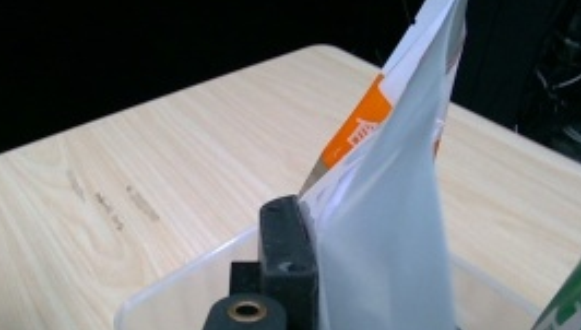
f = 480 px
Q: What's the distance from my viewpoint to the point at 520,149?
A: ~424 millimetres.
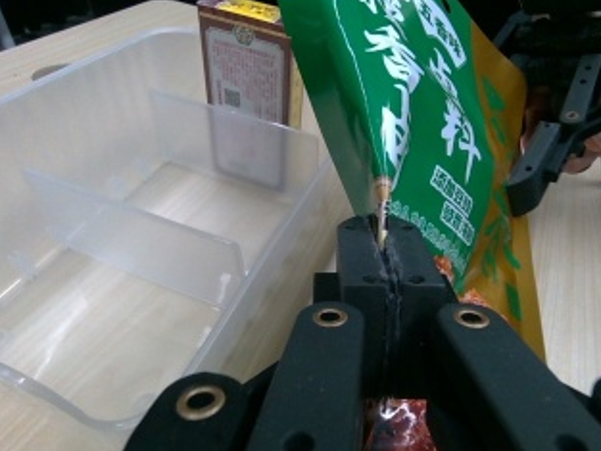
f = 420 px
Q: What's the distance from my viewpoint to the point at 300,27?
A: ~108 millimetres.
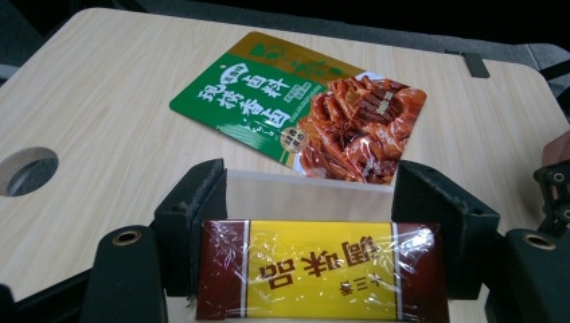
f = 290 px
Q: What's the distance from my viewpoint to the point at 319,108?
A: ~295 millimetres.
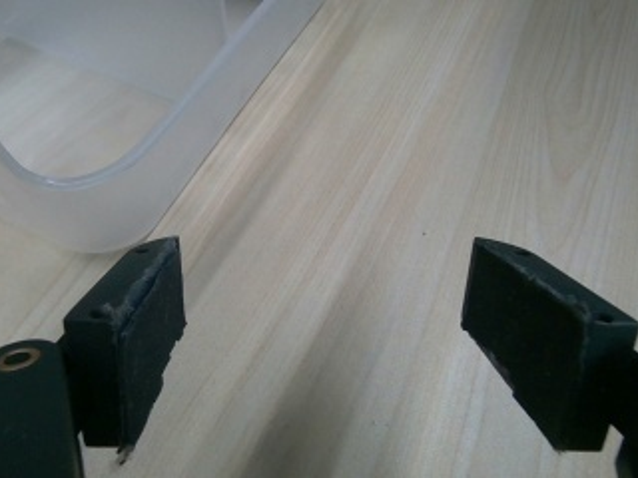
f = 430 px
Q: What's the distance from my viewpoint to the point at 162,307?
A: ~79 millimetres.
